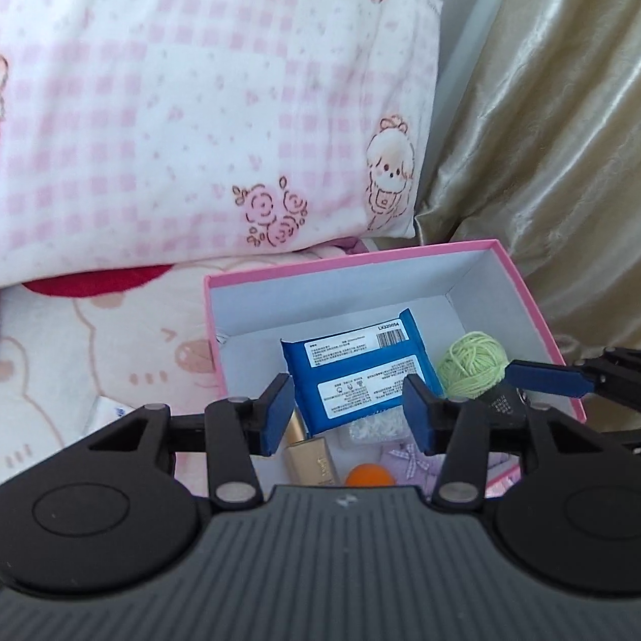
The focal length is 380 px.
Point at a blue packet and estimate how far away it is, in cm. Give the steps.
Position in the image: (359, 370)
Opposite edges: (346, 331), (375, 413)
Apparent size = √((375 − 346)² + (413 − 331)²) = 87 px
Real size ≈ 7.4 cm
Distance = focal length × real size ÷ apparent size = 380 × 7.4 ÷ 87 = 32.3 cm
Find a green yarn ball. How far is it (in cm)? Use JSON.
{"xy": [474, 358], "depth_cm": 32.7}
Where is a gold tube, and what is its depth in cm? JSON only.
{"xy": [313, 453], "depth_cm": 28.5}
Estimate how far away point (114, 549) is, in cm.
4.1
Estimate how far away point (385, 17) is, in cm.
35.5
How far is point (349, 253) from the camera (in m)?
0.45
